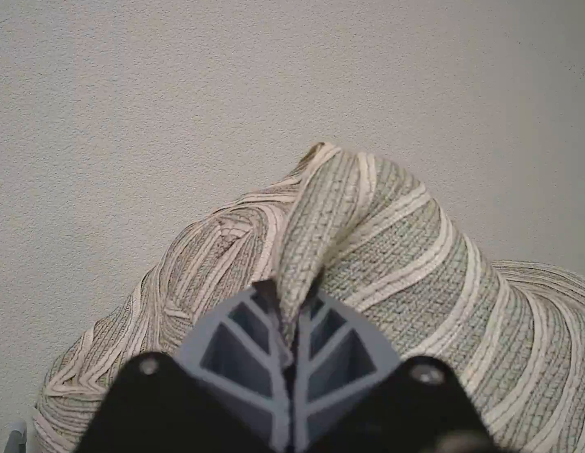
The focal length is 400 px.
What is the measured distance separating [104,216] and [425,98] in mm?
517

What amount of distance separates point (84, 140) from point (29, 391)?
1.077 feet

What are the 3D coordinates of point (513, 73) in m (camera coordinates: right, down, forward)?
(0.418, -0.282, 0.693)

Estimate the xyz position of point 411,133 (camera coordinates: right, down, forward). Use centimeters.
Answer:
(19.4, -14.8, 62.7)

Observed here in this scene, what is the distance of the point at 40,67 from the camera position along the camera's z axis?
1.419ft

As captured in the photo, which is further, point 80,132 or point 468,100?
point 468,100

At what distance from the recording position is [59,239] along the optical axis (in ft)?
1.535

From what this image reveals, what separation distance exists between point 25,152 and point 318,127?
1.273 feet

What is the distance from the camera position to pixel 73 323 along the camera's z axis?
484 mm

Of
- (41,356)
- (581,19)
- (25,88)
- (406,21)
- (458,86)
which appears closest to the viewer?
(25,88)

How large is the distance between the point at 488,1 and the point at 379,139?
36.1 centimetres

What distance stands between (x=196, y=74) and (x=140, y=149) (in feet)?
0.406

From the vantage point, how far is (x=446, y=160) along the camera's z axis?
0.657 metres

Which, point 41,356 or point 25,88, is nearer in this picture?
point 25,88

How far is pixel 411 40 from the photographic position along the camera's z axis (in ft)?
1.999

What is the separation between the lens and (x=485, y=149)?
0.685 metres

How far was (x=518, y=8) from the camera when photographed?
26.95 inches

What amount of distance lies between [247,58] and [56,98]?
252 mm

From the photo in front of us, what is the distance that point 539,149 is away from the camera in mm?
736

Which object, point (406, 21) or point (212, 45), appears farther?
point (406, 21)

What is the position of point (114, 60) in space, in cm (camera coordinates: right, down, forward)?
(-22.4, -20.5, 46.2)

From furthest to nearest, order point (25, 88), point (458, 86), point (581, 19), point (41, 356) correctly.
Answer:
1. point (581, 19)
2. point (458, 86)
3. point (41, 356)
4. point (25, 88)

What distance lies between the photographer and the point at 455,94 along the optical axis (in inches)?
25.58
